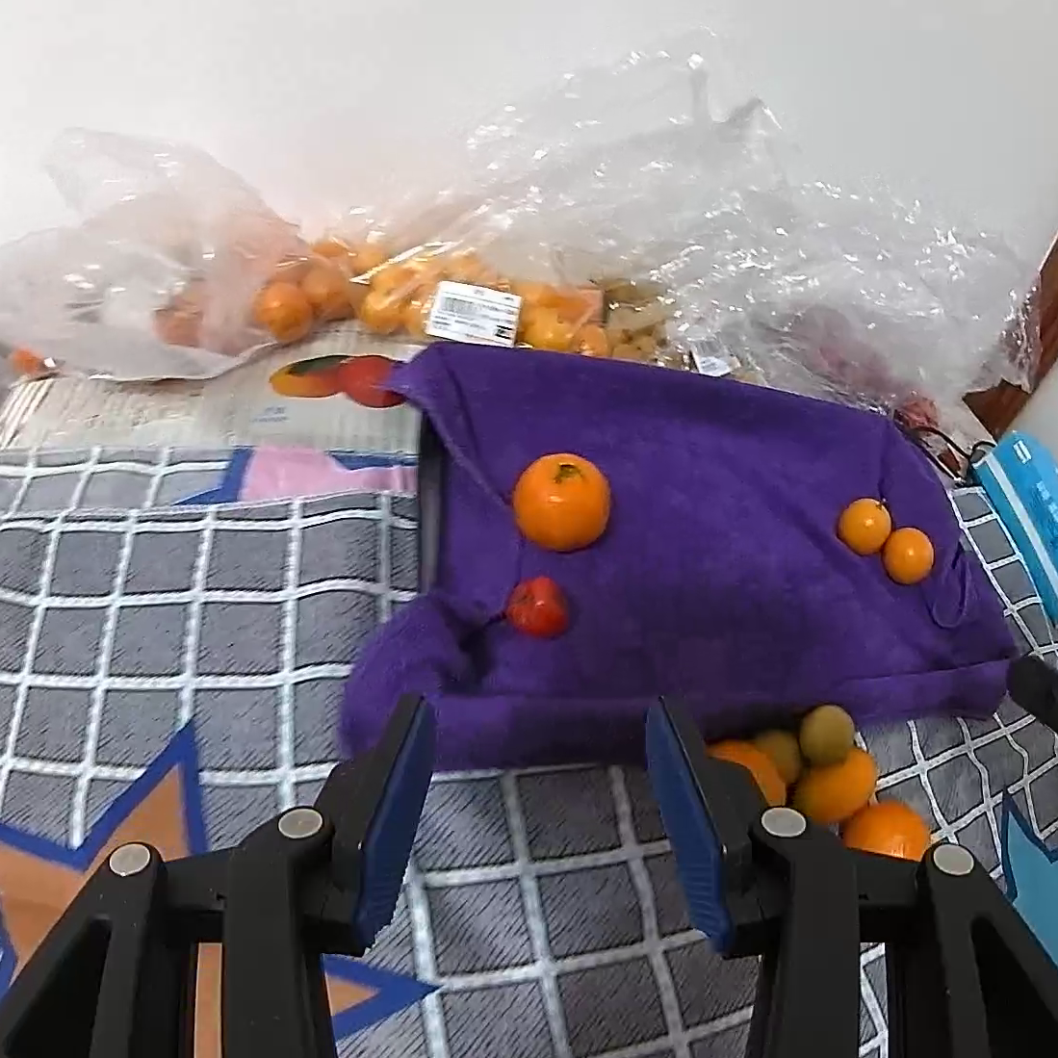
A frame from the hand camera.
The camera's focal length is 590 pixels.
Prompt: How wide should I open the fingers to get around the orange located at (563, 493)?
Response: I'd put it at 4.2 cm.

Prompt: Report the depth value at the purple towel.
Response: It's 27.8 cm away.

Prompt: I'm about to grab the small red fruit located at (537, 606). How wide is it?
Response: Approximately 2.4 cm.

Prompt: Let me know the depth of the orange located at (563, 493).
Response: Roughly 24.7 cm from the viewpoint.

